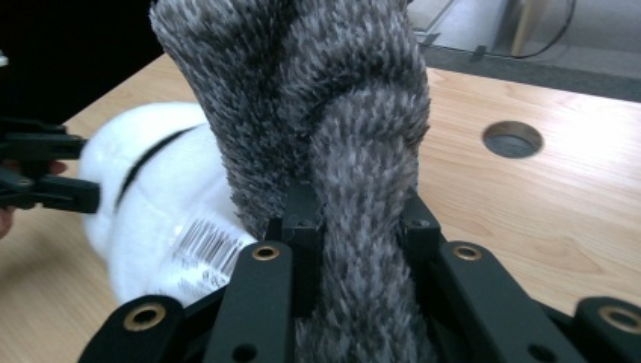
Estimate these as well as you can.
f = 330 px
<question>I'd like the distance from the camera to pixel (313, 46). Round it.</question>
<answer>8 cm</answer>
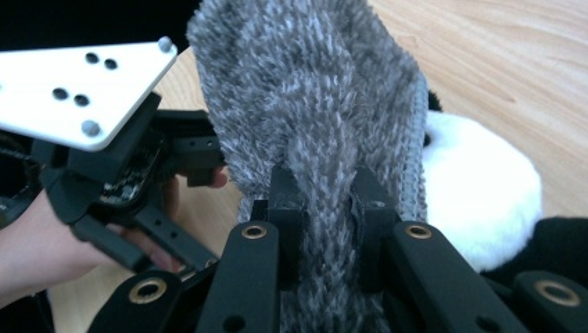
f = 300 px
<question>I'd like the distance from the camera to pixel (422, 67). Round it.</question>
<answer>26 cm</answer>
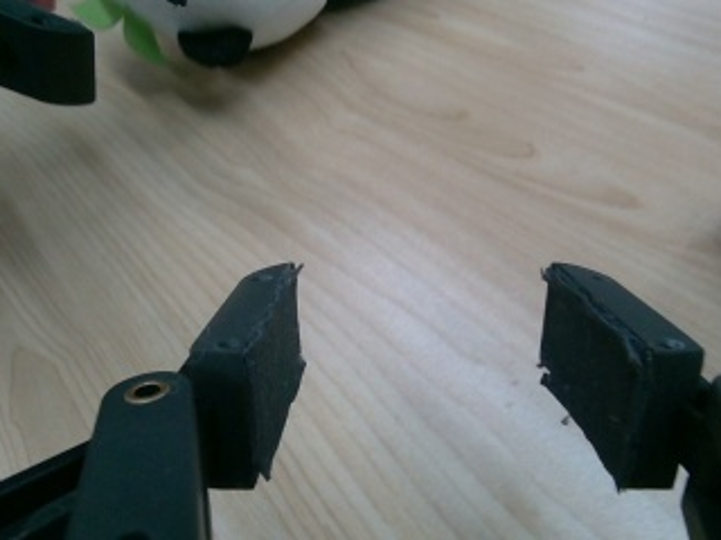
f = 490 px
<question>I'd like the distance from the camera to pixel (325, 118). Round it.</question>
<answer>26 cm</answer>
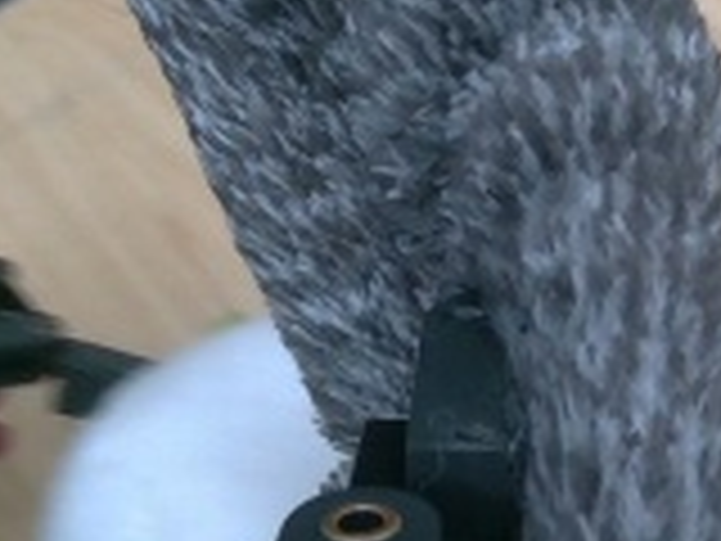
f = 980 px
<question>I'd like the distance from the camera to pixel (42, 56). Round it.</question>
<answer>46 cm</answer>
